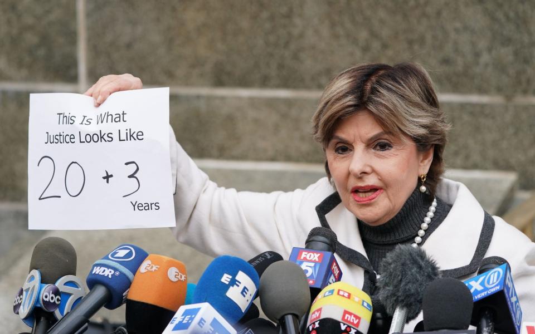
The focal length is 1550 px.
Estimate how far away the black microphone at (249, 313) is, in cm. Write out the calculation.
Opposite edges: (255, 304), (239, 325)
Physical size across the view: about 3.5 cm
Size in the image = sqrt((255 - 239)^2 + (325 - 304)^2) = 26 px
Depth = focal length * physical size / size in the image = 1550 * 3.5 / 26 = 208.7 cm
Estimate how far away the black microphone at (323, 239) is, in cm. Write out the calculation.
Opposite edges: (307, 236), (336, 241)
Physical size across the view: about 3.9 cm
Size in the image = sqrt((336 - 307)^2 + (241 - 236)^2) = 29 px
Depth = focal length * physical size / size in the image = 1550 * 3.9 / 29 = 208.4 cm
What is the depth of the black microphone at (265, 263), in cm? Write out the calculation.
Opposite edges: (255, 270), (278, 253)
Physical size across the view: about 3.9 cm
Size in the image = sqrt((278 - 255)^2 + (270 - 253)^2) = 29 px
Depth = focal length * physical size / size in the image = 1550 * 3.9 / 29 = 208.4 cm
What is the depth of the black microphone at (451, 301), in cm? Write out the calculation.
Opposite edges: (448, 278), (448, 330)
Physical size across the view: about 6.0 cm
Size in the image = 330 - 278 = 52 px
Depth = focal length * physical size / size in the image = 1550 * 6.0 / 52 = 178.8 cm
